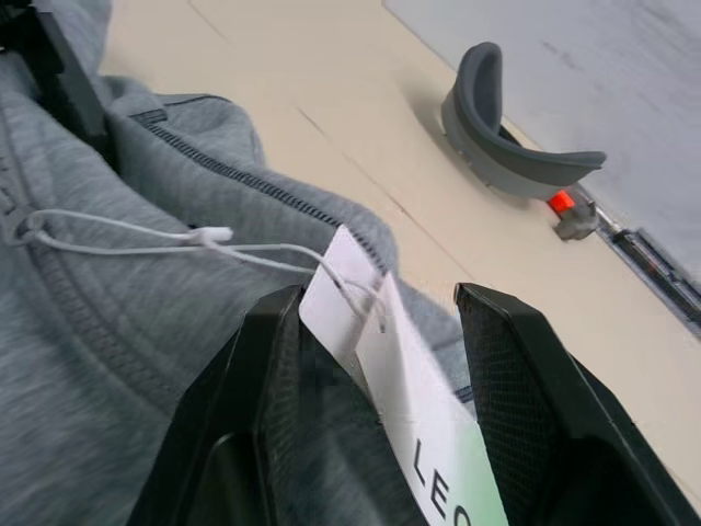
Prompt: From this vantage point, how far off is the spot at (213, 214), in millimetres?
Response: Looks like 128 millimetres.

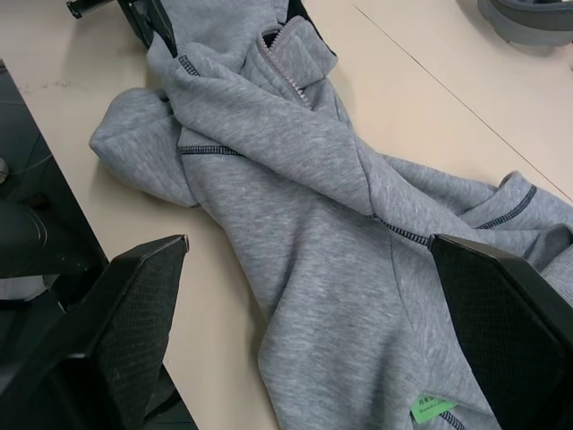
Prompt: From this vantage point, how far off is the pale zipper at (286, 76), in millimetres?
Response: Looks like 283 millimetres.

